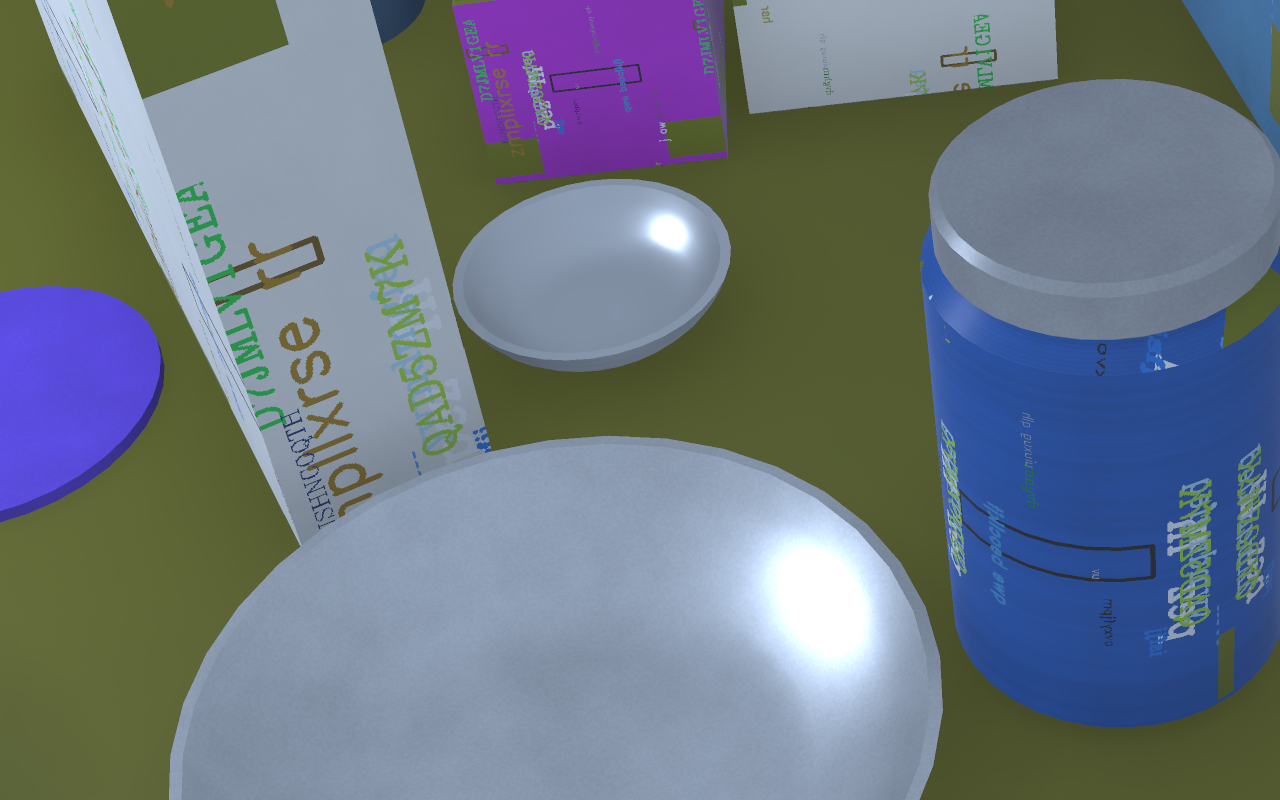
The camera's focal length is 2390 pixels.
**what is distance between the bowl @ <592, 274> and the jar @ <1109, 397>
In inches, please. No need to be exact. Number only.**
10

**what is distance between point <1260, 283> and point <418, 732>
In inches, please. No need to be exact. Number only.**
9

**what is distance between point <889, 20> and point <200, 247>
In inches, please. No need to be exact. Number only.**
10

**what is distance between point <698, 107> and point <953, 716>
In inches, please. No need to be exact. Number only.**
9

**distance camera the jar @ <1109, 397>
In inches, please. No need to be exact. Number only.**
19

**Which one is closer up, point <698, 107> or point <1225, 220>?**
point <1225, 220>

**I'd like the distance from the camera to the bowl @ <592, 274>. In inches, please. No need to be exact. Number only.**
28

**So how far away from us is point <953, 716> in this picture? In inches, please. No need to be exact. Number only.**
22

